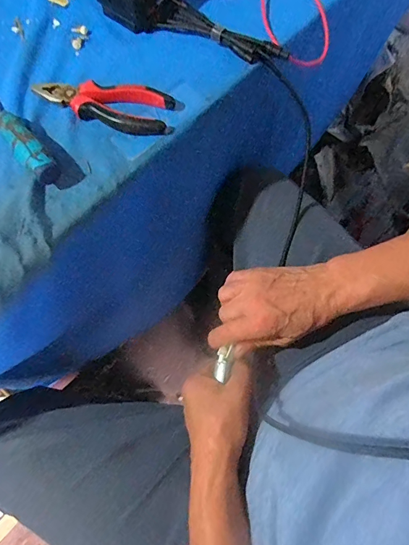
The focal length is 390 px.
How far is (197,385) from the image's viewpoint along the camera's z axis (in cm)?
39.9

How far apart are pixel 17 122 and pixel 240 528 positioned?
437mm

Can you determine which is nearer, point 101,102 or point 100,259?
point 101,102

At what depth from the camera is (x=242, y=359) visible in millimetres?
410

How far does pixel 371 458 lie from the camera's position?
0.264m

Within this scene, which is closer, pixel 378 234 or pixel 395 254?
pixel 395 254

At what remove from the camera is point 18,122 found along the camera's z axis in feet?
1.338

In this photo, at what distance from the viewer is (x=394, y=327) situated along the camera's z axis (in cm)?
41.0

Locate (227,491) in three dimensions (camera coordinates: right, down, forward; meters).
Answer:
(0.020, 0.185, 0.330)

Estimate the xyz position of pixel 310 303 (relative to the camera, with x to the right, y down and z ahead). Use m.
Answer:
(0.104, 0.030, 0.384)

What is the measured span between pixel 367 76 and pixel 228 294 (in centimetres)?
68.4

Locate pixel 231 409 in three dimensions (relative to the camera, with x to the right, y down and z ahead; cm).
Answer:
(2.6, 13.0, 37.2)

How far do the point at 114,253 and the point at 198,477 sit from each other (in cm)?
36.3

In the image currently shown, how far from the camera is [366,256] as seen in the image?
38.1 cm

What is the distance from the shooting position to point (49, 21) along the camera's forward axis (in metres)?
0.489

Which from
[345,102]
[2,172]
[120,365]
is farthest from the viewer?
[120,365]

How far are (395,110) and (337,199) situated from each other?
23.3 cm

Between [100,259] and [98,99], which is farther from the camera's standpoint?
[100,259]

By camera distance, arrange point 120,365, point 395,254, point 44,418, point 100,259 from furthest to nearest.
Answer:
point 120,365
point 100,259
point 44,418
point 395,254

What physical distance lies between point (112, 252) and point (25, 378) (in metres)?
0.248

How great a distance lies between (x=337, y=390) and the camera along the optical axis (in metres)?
0.321

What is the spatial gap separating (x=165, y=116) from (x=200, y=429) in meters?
0.334

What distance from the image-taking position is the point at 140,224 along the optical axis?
0.611 meters
